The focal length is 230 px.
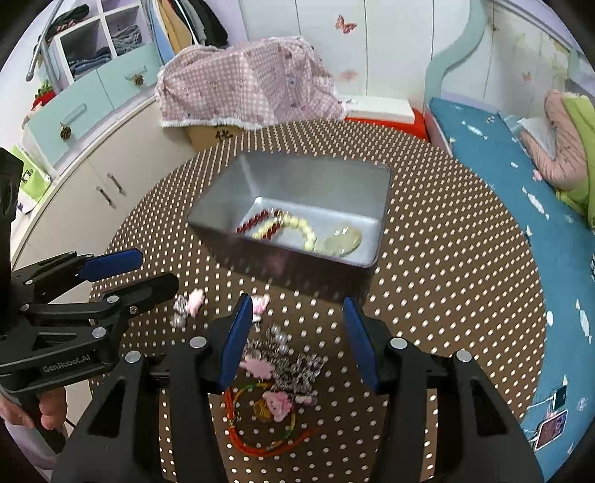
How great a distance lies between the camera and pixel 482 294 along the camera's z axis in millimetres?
153

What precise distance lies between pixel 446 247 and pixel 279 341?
175 millimetres

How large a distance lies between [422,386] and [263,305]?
148 millimetres

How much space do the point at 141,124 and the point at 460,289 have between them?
1.127 m

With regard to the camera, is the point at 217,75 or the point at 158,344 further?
the point at 217,75

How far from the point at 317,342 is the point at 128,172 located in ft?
3.224

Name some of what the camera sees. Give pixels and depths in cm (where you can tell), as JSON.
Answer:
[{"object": "red cord bracelet", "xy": [260, 427]}, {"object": "cream bead bracelet", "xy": [297, 226]}, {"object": "teal-covered bed", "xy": [502, 178]}, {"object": "grey metal tin", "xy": [289, 260], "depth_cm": 14.5}]

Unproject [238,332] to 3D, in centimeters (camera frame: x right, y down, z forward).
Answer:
(-2.5, 3.9, 9.1)

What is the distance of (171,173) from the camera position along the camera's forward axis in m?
0.345

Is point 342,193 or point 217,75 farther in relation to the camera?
point 217,75

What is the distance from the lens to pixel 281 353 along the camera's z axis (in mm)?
158

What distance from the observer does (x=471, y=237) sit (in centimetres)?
18.8

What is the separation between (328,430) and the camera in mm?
119

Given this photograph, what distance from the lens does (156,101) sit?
0.750 meters

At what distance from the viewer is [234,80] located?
0.695m

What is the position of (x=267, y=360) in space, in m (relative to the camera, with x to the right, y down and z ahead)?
(-0.023, 0.090, 0.155)

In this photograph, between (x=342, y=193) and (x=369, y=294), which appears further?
(x=342, y=193)

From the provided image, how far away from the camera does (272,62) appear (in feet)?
2.533
